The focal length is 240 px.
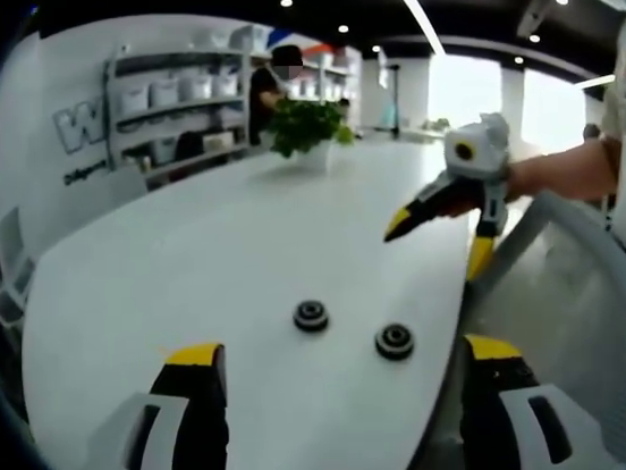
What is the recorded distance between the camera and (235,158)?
275.7 centimetres

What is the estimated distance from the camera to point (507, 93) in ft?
9.995

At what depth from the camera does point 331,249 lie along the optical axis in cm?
43.2

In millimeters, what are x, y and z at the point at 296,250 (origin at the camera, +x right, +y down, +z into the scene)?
(-30, 28, 437)

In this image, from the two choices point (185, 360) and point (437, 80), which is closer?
point (185, 360)

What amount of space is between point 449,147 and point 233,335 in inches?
13.53

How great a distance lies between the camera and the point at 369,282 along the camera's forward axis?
345 mm

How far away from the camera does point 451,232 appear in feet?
1.495

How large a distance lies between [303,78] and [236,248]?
11.633 feet

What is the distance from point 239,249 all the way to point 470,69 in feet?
18.266

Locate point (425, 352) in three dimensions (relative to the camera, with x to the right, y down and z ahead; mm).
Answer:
(123, 133, 226)

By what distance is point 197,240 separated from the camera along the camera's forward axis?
1.626ft

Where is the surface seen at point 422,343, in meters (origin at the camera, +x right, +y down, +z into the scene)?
(0.124, 0.127, 0.238)

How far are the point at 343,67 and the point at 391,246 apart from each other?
4285 mm

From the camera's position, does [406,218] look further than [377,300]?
No

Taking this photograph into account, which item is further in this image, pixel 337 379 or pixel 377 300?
pixel 377 300

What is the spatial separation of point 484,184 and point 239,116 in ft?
10.340

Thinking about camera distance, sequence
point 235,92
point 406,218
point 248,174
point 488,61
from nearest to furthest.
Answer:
1. point 406,218
2. point 248,174
3. point 235,92
4. point 488,61

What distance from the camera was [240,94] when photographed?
2327mm

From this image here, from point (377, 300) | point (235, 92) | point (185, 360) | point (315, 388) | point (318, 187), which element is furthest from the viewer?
point (235, 92)

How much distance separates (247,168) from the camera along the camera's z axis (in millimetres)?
1106

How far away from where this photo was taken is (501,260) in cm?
26.0

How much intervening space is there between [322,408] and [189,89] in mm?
2380
